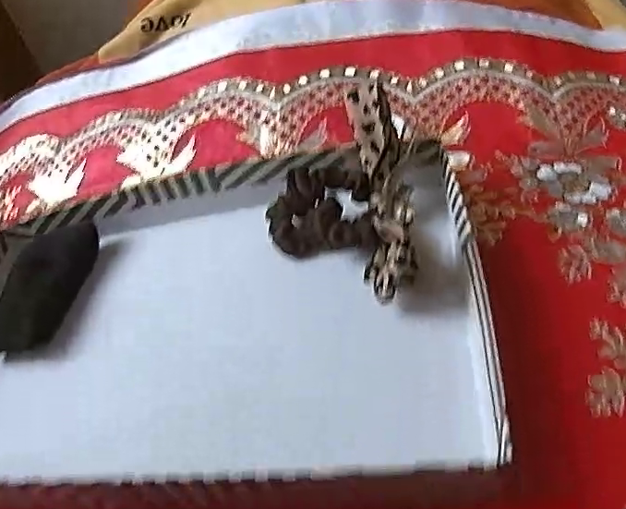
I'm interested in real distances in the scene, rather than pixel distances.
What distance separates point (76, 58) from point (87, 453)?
0.814 meters

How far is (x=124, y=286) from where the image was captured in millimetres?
356

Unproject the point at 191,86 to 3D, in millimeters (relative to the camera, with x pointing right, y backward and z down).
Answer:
(-103, -495, -157)

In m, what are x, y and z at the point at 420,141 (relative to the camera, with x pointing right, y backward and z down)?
(0.066, -0.350, -0.073)

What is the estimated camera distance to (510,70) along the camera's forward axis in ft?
1.403

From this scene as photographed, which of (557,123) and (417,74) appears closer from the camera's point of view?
(557,123)

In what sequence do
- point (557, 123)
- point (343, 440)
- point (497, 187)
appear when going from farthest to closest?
1. point (557, 123)
2. point (497, 187)
3. point (343, 440)

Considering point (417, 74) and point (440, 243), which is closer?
point (440, 243)

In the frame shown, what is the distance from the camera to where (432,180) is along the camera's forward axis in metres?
0.361

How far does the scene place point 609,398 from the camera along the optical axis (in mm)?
230

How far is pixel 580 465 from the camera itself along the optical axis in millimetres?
209

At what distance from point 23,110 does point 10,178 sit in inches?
3.91

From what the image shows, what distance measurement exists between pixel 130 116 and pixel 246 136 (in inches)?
5.00

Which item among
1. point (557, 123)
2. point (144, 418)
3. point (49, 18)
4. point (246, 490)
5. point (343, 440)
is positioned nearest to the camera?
point (246, 490)

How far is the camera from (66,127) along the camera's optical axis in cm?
52.6

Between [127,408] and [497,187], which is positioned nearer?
[127,408]

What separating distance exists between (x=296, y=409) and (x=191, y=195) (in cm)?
18.8

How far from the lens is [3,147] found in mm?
551

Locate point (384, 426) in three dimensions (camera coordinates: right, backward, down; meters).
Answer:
(0.032, -0.239, 0.074)

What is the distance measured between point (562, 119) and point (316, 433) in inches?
12.25

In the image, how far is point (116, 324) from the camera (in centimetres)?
33.0

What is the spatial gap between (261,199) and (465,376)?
0.629 ft

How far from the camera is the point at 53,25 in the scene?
2.752ft
